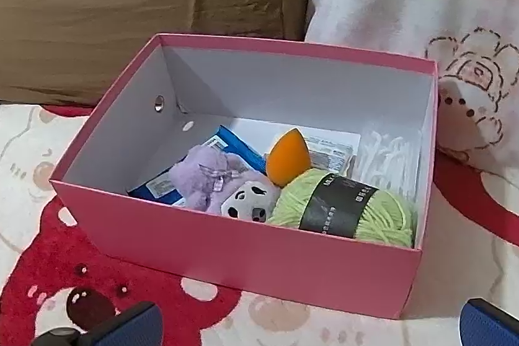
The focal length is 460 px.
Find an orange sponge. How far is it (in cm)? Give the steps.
Position in the image: (288, 157)
Opposite edges: (266, 173), (306, 144)
Size in pixels = √((306 - 266)² + (173 - 144)²) = 49 px
Real size ≈ 4.3 cm
Distance = focal length × real size / size in pixels = 460 × 4.3 / 49 = 40.4 cm
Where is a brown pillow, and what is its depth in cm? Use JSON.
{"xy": [137, 0], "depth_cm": 46.2}
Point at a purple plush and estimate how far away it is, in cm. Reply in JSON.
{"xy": [210, 176], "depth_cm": 38.4}
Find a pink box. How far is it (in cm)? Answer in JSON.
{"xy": [250, 260], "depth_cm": 32.9}
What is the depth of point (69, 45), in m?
0.499
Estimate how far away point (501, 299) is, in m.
0.357
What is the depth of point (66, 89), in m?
0.519
